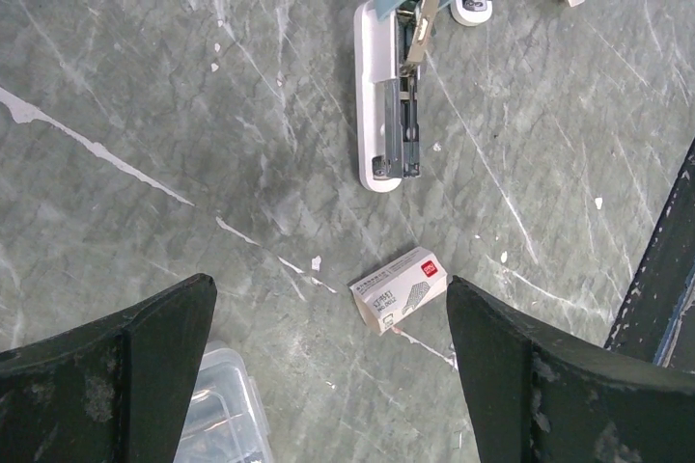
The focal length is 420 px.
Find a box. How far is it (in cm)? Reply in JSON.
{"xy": [404, 285], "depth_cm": 24.7}
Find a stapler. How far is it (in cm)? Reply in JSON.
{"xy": [393, 21], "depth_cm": 22.0}
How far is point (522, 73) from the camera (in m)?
0.302
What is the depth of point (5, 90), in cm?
18.8
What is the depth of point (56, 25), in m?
0.195
